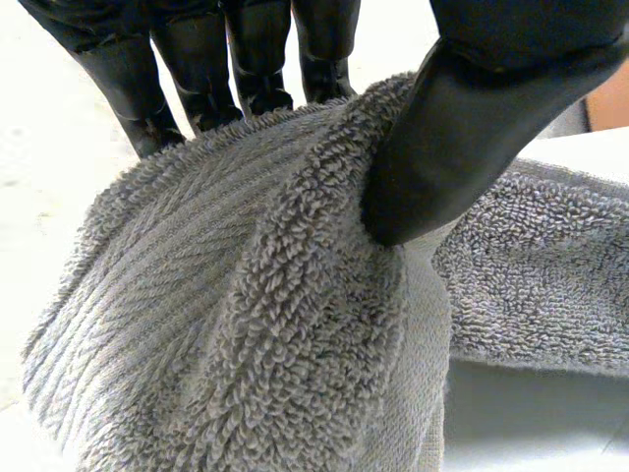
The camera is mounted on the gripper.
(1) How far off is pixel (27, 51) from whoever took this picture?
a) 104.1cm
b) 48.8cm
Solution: b
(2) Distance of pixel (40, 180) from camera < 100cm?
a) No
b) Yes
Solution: b
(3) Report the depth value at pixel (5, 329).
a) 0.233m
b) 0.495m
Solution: b
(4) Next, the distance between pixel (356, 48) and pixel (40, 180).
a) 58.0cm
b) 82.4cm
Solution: a
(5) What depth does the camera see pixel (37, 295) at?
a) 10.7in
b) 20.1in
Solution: b
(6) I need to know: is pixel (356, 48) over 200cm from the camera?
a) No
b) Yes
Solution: a
